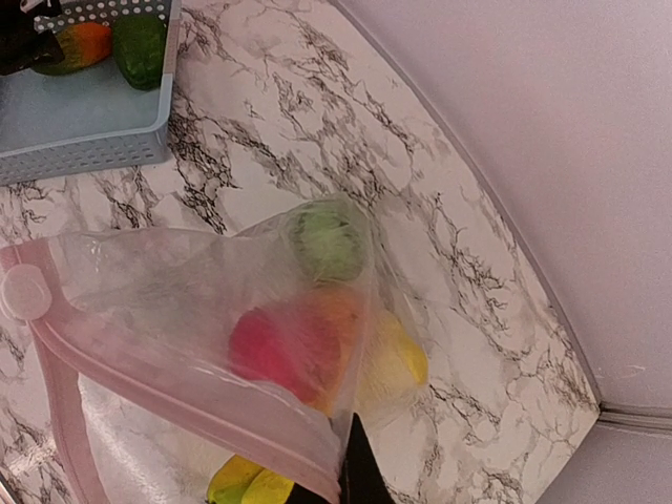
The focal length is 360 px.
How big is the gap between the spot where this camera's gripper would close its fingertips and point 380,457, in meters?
0.32

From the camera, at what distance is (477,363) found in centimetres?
40.1

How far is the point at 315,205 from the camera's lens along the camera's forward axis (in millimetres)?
389

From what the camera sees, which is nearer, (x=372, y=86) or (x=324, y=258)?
(x=324, y=258)

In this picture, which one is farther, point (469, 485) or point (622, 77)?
point (469, 485)

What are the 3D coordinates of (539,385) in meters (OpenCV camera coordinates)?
(0.294, 0.190, 0.419)

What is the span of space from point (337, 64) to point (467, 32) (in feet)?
0.58

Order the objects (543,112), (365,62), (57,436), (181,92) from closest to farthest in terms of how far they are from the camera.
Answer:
(57,436), (543,112), (181,92), (365,62)

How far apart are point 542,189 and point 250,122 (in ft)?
1.22

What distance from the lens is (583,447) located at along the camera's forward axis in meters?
0.42

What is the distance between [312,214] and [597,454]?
0.59 m

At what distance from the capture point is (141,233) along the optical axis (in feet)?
1.10

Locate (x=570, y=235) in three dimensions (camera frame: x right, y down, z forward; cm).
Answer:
(32.0, -1.7, 40.2)

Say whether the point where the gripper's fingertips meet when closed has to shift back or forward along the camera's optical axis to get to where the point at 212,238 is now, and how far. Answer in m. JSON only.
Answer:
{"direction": "forward", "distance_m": 0.259}

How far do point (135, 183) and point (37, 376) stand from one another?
0.23 m

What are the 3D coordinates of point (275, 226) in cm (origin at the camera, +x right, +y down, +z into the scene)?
(-5.3, -2.3, 37.1)

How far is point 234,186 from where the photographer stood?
37.2 centimetres

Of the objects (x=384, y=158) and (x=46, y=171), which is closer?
(x=46, y=171)

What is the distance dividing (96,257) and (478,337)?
1.442ft

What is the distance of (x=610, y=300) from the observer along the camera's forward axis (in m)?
0.39

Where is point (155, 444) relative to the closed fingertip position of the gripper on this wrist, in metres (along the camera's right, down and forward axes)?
(-0.171, 0.142, 0.202)

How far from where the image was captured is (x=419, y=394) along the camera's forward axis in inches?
14.73

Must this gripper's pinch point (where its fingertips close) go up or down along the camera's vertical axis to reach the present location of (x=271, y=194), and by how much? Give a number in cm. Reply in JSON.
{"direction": "up", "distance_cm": 11.0}

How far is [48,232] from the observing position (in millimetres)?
309

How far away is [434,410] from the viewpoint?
1.232 feet

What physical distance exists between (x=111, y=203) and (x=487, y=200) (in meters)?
0.46

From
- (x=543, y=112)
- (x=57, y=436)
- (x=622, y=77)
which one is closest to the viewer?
(x=622, y=77)
